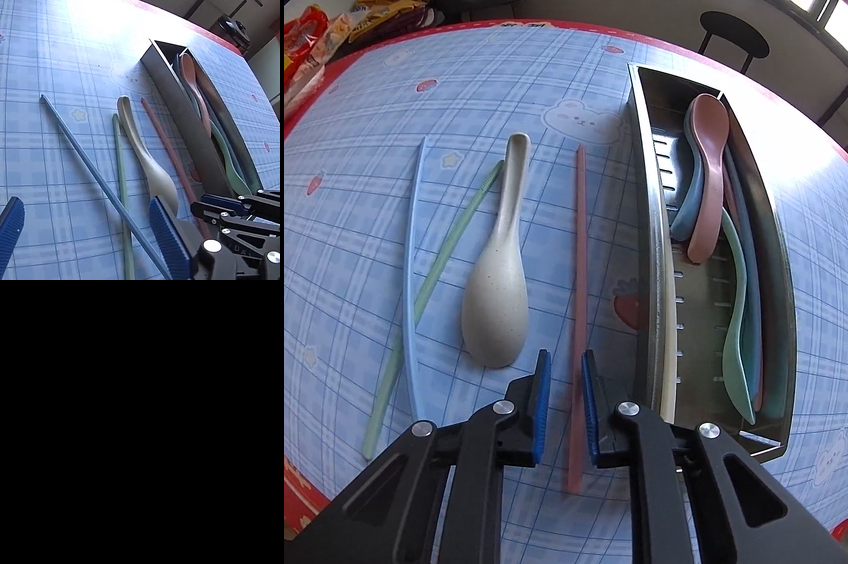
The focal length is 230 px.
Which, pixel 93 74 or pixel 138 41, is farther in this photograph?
pixel 138 41

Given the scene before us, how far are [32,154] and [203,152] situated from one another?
20.0 centimetres

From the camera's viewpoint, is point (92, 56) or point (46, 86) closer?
point (46, 86)

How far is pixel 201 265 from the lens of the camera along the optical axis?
7.3 centimetres

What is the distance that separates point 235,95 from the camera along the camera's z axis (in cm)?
50.3

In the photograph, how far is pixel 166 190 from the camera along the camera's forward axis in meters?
0.23

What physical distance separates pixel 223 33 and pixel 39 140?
1.40 m

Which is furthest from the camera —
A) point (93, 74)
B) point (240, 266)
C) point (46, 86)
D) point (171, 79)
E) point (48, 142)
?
point (171, 79)

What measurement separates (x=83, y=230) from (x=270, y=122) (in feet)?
1.93

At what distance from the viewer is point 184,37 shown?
49.7cm

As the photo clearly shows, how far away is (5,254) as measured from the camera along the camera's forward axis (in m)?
0.07

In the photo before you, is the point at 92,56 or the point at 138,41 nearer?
the point at 92,56

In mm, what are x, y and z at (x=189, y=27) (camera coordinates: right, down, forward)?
(144, -293, 558)

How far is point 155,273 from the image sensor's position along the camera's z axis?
203mm

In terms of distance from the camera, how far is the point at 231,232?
164mm

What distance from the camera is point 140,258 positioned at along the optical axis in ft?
0.66

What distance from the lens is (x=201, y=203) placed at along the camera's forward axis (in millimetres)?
236

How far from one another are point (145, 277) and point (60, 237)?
0.304 ft

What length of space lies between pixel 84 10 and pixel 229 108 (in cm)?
32.9

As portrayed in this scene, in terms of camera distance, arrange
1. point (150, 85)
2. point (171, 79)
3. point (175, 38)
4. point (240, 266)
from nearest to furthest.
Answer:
point (240, 266) → point (171, 79) → point (150, 85) → point (175, 38)

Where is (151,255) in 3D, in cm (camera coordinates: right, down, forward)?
(1.5, 10.4, 19.5)

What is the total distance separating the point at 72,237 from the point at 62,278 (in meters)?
0.04

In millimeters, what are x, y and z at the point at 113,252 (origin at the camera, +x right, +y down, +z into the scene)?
(-20, 100, 190)
